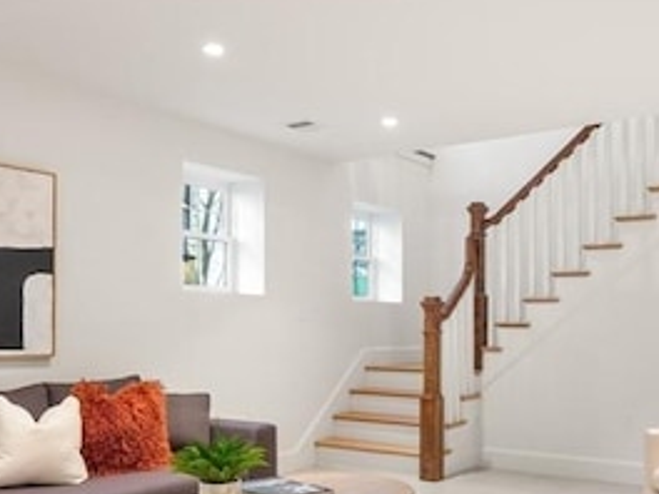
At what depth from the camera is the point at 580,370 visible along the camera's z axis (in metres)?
5.25

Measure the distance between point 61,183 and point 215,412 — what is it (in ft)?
5.73

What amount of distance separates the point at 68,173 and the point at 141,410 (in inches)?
54.7

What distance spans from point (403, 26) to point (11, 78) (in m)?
2.04

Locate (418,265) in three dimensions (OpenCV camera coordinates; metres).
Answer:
(0.88, 0.20, 7.20)

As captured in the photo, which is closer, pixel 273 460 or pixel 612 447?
pixel 273 460

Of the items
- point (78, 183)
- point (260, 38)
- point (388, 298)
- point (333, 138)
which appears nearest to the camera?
point (260, 38)

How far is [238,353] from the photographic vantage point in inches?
202

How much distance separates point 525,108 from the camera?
4.49 metres

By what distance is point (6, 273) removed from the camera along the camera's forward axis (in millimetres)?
3874

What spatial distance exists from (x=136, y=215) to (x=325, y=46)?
164 cm

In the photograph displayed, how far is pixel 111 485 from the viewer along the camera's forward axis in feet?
10.8

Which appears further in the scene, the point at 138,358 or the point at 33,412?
the point at 138,358

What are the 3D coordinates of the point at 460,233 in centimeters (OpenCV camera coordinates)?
(128, -11, 716)

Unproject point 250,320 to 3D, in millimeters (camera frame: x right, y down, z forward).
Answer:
(-533, 533, 5241)

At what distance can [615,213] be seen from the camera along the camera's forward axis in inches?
212

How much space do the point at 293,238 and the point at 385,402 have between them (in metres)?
1.51

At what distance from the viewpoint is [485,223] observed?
5.86 meters

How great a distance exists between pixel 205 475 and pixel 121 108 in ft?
8.81

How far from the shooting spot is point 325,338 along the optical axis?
19.3 feet

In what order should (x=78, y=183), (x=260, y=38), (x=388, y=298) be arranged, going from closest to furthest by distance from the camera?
(x=260, y=38) < (x=78, y=183) < (x=388, y=298)

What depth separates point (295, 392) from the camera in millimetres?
5580

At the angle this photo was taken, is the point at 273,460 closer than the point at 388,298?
Yes
